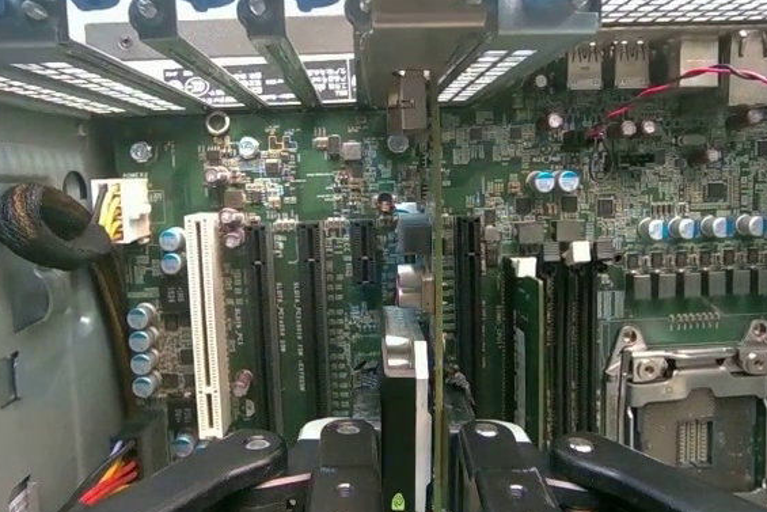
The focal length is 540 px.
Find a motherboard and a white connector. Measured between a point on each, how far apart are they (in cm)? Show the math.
Motherboard: pixel (618, 280), depth ≈ 21.8 cm
White connector: pixel (201, 226), depth ≈ 19.9 cm
Difference in the image plane ≈ 16.5 cm
Depth difference = 21.8 - 19.9 = 1.9 cm
Straight-line distance = sqrt(difference in the image plane^2 + depth difference^2) = sqrt(16.5^2 + 1.9^2) = 16.6 cm
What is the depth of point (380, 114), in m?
0.210
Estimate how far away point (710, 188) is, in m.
0.215
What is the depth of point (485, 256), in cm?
21.5
